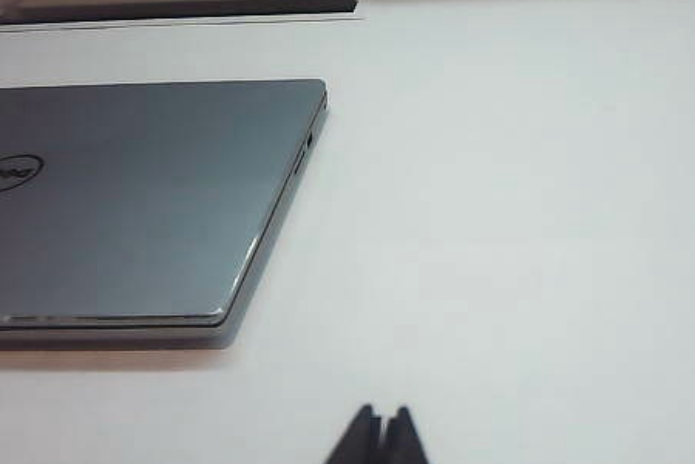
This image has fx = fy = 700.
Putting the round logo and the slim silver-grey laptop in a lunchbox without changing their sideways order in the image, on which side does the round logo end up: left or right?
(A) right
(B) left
(B)
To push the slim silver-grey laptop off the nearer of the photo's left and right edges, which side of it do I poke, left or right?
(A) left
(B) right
(B)
